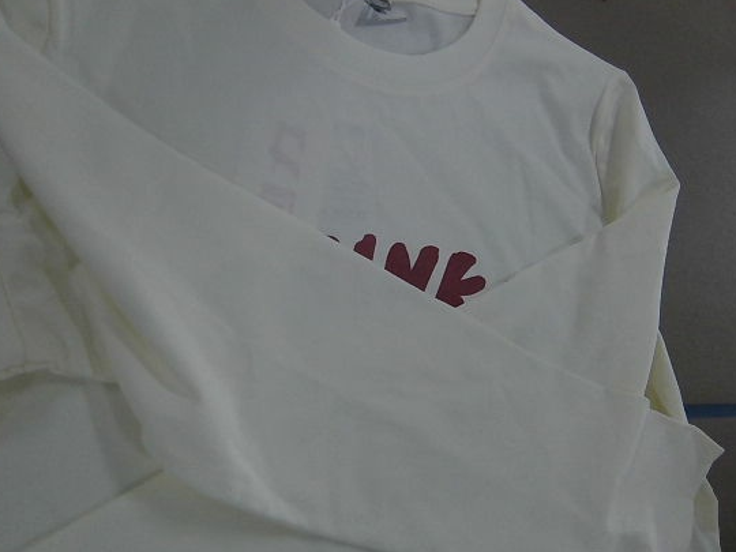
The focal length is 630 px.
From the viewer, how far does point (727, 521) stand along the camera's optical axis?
456 millimetres

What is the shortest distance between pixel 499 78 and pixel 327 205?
0.172 meters

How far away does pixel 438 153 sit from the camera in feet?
1.273

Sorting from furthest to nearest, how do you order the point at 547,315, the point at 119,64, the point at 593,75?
the point at 593,75 → the point at 547,315 → the point at 119,64

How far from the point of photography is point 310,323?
0.319m

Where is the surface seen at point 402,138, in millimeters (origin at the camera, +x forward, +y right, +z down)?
(376, 21, -82)

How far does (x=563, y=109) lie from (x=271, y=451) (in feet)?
1.046

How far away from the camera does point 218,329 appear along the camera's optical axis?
0.295 meters

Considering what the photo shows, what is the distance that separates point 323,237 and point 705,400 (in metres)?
0.324

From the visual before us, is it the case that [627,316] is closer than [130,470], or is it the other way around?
[130,470]

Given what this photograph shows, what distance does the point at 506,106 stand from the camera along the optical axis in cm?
42.8

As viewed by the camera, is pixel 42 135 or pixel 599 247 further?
pixel 599 247

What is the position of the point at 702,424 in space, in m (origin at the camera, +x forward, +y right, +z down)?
(0.465, 0.242, 0.108)

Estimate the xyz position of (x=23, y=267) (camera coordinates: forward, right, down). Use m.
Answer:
(0.258, -0.142, -0.003)

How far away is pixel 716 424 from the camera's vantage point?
473 millimetres

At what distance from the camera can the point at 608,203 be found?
46.1 centimetres

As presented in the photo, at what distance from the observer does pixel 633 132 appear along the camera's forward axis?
1.575 feet

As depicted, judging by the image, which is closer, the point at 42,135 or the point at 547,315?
the point at 42,135

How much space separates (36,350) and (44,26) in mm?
147

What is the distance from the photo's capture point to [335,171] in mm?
347

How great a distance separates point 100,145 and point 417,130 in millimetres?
183

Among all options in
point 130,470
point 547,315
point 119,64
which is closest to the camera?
point 130,470

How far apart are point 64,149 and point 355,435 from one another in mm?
191
